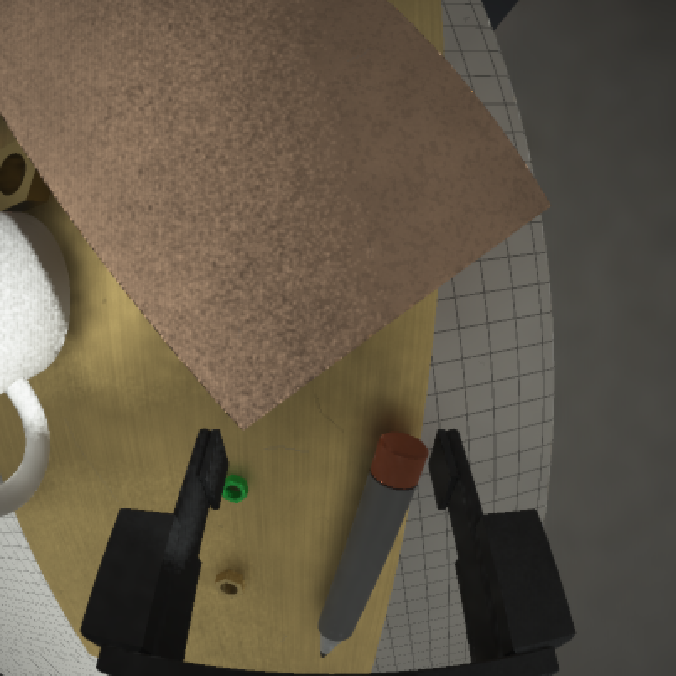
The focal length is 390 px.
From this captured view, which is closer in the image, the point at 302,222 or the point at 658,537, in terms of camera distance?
the point at 302,222

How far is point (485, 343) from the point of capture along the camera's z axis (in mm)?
133

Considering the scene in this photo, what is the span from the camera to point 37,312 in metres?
0.106

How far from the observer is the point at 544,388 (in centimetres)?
13.8

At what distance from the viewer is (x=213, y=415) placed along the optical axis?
137mm

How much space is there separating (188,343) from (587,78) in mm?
615

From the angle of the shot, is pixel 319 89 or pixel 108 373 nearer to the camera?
pixel 319 89

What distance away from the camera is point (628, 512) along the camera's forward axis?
47.0cm

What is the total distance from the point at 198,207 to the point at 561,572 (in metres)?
1.014

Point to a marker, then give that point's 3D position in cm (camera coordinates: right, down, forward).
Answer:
[371,534], at (1.3, 7.1, 13.0)

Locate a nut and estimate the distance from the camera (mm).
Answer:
(235,494), 143 mm

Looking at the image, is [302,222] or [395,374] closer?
[302,222]

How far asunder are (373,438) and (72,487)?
141 millimetres

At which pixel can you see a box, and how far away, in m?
(242, 136), 0.079 m

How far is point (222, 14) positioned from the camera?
0.071m

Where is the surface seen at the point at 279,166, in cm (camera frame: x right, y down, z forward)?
(-1.3, -3.8, 8.1)

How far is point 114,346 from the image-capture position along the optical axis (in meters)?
0.131

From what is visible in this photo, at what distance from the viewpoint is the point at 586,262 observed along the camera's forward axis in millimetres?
543

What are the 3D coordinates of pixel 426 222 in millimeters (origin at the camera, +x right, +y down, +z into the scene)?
(20, -26, 84)

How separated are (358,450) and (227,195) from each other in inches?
3.94
